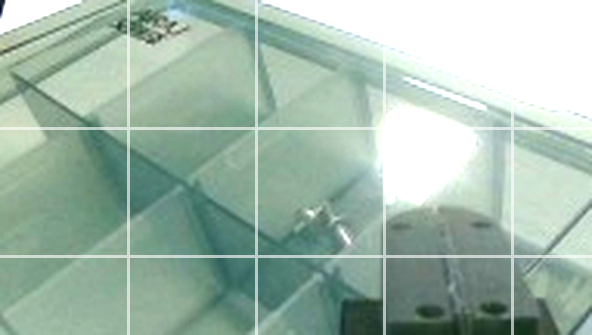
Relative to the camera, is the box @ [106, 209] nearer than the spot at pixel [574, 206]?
no
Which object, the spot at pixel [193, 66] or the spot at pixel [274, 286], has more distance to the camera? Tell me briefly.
The spot at pixel [193, 66] is farther.
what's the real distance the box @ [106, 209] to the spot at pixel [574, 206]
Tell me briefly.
About 13.8 cm.
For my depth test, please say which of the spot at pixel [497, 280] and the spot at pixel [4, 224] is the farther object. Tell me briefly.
The farther one is the spot at pixel [4, 224].
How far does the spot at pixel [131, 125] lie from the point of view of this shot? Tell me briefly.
Roughly 21.1 cm from the viewpoint.
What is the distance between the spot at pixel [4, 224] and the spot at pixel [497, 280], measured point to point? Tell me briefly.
Around 16.3 cm, point to point.
